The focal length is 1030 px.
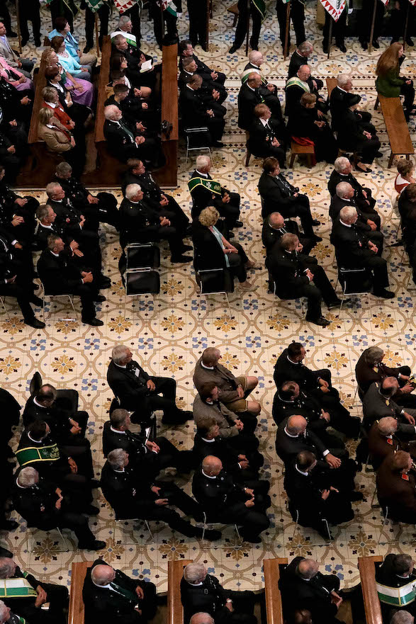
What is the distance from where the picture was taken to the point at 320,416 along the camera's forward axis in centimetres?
855

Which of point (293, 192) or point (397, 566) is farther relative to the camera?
point (293, 192)

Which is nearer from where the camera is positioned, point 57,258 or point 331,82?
point 57,258

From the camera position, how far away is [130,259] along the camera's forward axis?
10420 mm

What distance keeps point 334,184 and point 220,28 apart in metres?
5.10

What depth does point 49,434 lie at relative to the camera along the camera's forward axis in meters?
8.05

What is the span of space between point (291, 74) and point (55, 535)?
617 cm

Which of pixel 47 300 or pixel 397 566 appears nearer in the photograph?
pixel 397 566

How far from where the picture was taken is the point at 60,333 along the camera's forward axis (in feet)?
32.9

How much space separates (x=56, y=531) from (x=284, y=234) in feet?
11.4

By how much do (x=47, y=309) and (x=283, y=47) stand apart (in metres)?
5.77

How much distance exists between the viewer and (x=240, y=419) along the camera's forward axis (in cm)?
870

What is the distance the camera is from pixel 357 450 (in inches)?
344

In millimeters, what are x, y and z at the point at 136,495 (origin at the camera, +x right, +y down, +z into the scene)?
(-551, 1409, 8055)

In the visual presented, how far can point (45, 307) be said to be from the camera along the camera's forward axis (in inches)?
405

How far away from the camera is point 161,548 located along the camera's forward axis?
27.3 ft

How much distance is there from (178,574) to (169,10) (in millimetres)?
8828

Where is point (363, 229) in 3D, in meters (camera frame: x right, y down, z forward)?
(1.55, -0.83, 10.17)

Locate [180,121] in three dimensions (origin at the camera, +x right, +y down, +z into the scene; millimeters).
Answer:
(-326, -2240, 11943)

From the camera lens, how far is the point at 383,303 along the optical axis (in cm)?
1026

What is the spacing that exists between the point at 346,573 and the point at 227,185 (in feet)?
16.7

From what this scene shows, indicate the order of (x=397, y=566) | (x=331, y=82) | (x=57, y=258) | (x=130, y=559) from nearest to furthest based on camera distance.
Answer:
(x=397, y=566)
(x=130, y=559)
(x=57, y=258)
(x=331, y=82)

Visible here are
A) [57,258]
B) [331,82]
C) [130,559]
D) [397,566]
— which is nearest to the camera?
[397,566]
